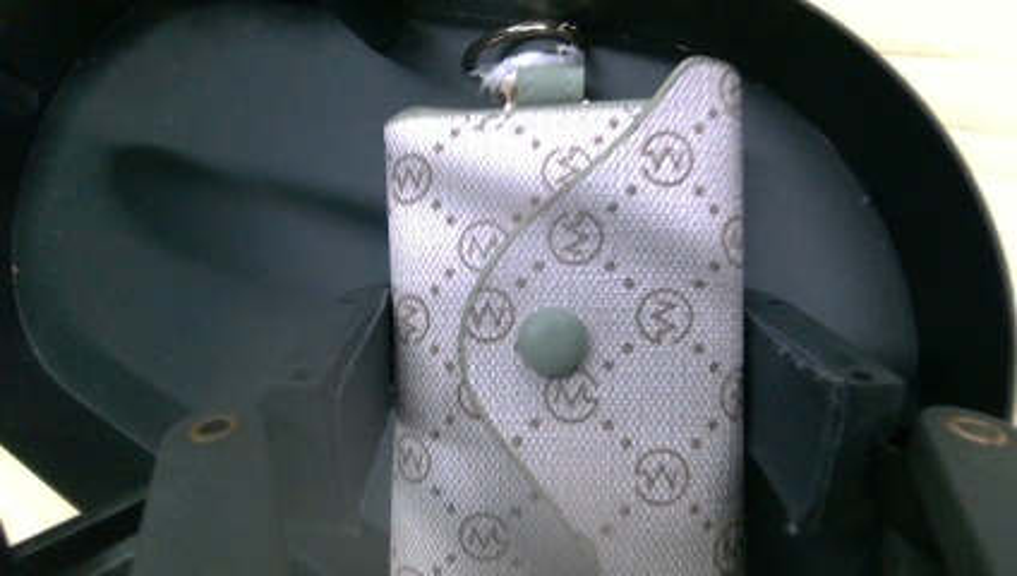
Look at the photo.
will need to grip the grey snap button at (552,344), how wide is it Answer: 1.0 cm
